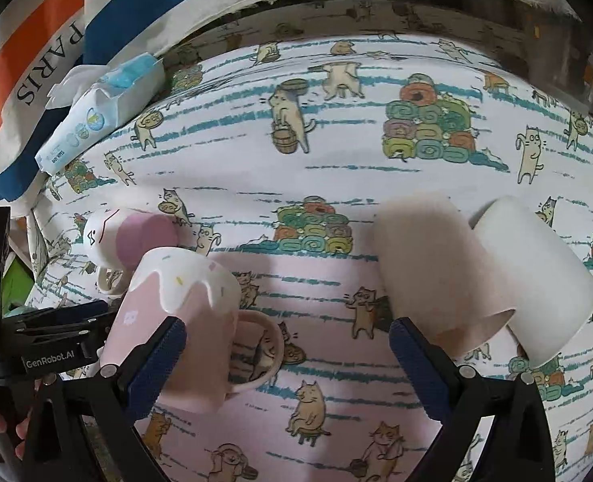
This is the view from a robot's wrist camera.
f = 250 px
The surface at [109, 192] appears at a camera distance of 0.250 meters.
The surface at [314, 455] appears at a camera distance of 0.113 meters.
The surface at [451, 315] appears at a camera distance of 0.100 meters.
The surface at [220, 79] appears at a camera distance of 0.189 meters.
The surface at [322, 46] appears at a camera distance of 0.183 meters.
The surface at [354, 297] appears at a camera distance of 0.191 meters.
